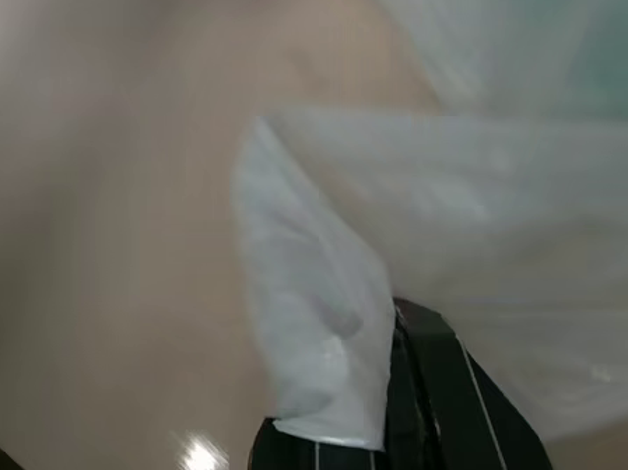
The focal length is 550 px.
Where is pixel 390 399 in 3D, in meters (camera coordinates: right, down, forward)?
(0.009, 0.020, 0.065)

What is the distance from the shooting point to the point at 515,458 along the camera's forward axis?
2.32 inches

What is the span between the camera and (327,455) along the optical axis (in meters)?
0.06

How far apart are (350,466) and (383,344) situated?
1.7cm

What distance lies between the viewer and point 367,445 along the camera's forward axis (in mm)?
60

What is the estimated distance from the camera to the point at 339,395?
0.06 m

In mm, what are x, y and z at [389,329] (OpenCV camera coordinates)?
(10, 13, 73)

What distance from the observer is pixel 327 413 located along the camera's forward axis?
0.06 metres

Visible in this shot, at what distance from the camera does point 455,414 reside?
6.1cm

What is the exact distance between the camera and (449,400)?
6.3cm

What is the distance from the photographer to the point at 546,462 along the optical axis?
6.0 cm

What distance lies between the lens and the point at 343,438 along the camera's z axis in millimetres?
61

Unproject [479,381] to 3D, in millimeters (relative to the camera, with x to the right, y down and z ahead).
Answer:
(20, 18, 66)
